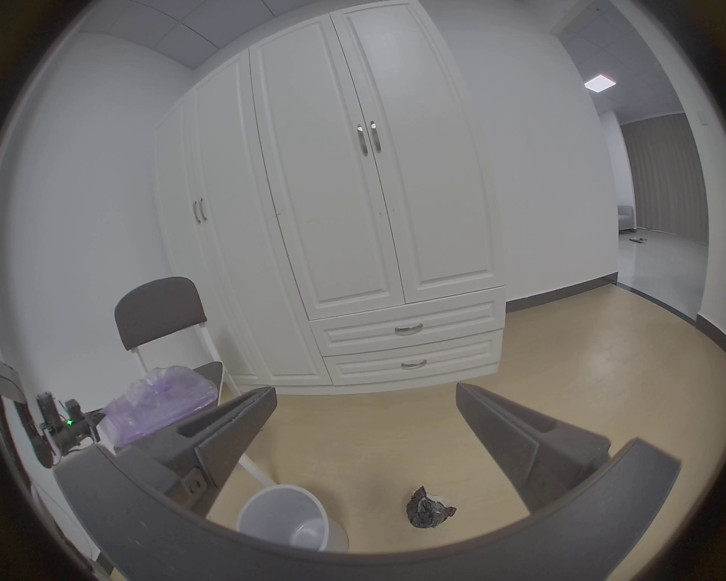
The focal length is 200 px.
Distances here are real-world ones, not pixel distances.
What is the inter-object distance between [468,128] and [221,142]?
976mm

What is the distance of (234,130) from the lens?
574 millimetres

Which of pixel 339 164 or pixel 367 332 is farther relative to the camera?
pixel 367 332

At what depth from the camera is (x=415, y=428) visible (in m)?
0.658

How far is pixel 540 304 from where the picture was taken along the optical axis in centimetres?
116.8

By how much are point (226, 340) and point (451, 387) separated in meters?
1.169

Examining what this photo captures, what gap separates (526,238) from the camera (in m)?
1.057

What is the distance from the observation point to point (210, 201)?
684 millimetres

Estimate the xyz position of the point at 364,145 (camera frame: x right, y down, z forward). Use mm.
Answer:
(3, -486, 564)

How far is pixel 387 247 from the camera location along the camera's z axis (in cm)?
66.9

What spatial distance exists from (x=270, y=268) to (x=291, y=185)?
13.12 inches

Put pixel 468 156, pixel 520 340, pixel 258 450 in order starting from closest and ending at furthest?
pixel 468 156
pixel 258 450
pixel 520 340

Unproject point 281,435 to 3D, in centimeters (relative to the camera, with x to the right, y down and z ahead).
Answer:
(-37.6, 65.9, 73.0)

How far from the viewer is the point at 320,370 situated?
2.903 feet

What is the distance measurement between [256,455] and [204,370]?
17.29 inches

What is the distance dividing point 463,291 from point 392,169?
497 mm

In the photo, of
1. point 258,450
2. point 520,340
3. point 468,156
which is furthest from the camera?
point 520,340

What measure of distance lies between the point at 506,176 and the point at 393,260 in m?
1.053

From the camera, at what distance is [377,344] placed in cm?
79.0

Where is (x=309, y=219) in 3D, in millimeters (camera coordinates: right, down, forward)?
(-194, -257, 668)

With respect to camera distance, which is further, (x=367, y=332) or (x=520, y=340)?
(x=520, y=340)

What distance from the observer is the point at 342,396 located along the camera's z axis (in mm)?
928
